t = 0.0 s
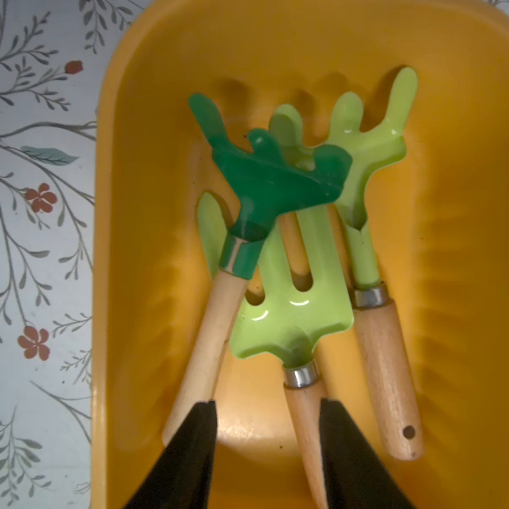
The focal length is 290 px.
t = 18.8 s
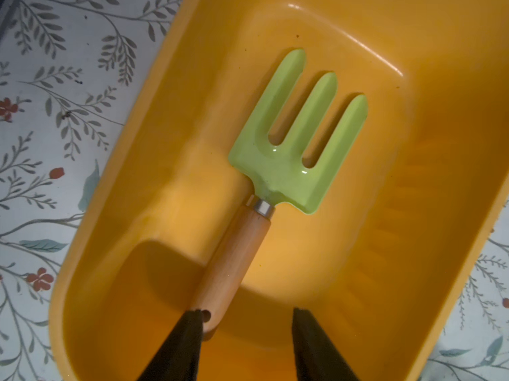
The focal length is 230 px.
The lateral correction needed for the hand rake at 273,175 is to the right.
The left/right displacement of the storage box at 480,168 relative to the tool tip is 12 cm to the right.
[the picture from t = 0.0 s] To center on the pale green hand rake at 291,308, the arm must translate right.
